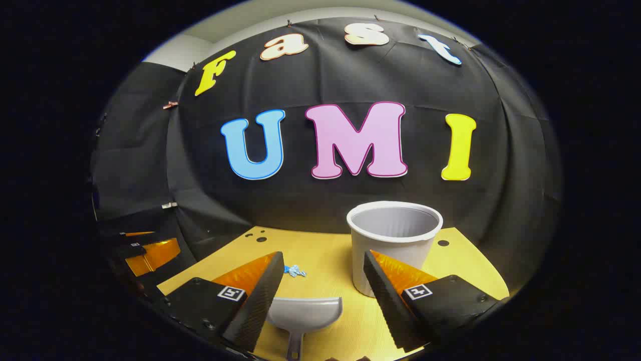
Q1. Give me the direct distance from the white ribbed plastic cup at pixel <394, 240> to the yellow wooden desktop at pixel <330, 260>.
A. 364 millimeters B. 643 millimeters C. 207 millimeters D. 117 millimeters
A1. A

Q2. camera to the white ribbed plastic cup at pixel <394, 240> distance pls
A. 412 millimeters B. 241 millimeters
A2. B

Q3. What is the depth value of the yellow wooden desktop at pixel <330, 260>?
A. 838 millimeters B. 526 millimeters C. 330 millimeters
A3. B

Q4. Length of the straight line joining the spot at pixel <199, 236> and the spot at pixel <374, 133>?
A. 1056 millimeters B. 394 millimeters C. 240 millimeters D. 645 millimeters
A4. A

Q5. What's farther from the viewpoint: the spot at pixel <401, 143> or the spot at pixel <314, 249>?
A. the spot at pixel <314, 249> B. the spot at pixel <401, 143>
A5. A

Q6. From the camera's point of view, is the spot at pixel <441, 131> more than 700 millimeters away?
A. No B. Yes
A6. A

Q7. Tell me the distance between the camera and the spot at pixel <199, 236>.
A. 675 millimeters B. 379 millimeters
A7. A

